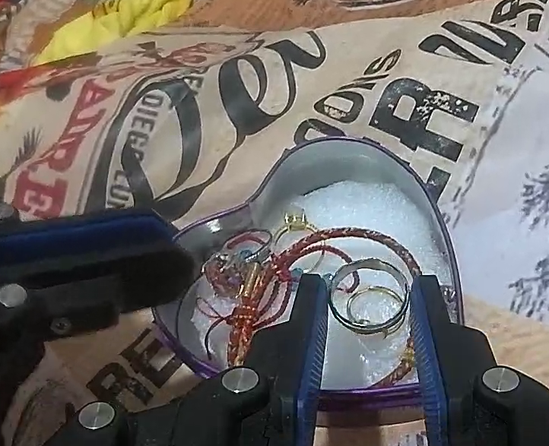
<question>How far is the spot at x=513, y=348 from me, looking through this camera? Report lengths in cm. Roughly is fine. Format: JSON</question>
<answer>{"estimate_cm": 14}</answer>
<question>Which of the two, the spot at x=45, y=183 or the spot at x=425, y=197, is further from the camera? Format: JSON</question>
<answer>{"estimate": "spot at x=45, y=183"}</answer>
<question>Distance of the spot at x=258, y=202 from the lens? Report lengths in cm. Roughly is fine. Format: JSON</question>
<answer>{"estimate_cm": 17}</answer>
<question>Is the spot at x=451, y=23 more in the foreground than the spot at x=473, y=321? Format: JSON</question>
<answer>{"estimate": false}</answer>
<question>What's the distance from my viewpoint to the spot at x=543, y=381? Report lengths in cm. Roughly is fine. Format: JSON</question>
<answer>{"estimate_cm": 13}</answer>
